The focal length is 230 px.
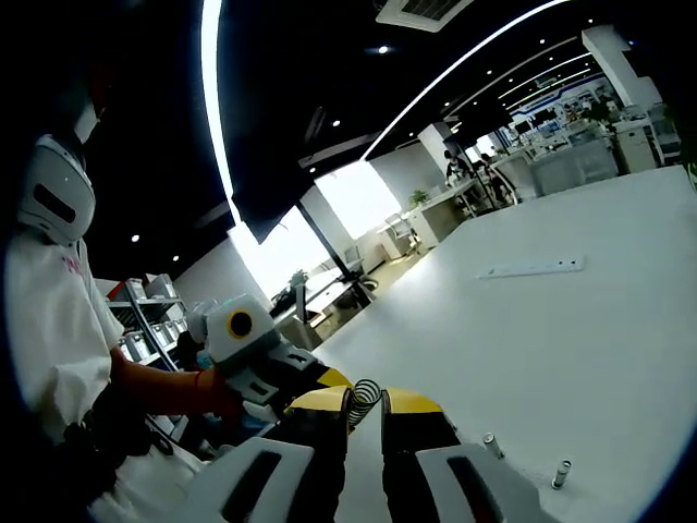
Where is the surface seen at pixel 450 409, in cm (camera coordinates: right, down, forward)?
(12.8, 18.2, 26.9)

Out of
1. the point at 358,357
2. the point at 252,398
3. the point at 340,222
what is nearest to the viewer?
the point at 252,398

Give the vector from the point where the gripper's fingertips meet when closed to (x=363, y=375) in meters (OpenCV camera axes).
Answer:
(0.006, 0.153, 0.359)

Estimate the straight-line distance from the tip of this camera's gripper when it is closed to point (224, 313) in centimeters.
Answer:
14.2

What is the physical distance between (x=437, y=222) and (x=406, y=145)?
298.2cm

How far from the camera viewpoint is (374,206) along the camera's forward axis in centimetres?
498.9

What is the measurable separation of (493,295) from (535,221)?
0.40 meters

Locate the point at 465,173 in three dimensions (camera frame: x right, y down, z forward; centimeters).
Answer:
(212.0, -208.3, 389.6)

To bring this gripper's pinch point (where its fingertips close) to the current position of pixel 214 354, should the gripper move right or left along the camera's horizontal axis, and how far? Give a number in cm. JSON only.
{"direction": "left", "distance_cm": 13.6}

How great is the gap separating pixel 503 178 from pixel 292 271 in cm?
372.0

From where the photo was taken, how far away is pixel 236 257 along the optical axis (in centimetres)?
387.8

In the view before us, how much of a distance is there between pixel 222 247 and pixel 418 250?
12.647 feet

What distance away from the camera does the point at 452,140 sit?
3.04 metres

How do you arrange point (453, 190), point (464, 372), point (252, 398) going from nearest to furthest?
point (252, 398), point (464, 372), point (453, 190)

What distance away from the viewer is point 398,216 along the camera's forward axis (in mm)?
4733

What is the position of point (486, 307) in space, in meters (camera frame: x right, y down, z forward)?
(0.263, 0.060, 0.423)

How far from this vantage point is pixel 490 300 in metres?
0.44

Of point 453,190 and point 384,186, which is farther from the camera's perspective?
point 384,186

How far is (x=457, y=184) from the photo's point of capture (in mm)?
4086

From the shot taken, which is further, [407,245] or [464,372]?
[407,245]

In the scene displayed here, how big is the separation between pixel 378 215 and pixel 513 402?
199.54 inches

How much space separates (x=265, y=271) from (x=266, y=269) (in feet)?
0.15

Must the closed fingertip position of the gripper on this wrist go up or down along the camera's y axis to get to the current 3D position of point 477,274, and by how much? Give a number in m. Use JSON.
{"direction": "up", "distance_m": 0.075}

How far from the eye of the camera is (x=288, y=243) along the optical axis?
13.793 ft

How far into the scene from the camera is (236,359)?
7.35 inches

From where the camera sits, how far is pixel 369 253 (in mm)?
4945

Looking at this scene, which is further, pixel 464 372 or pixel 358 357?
pixel 358 357
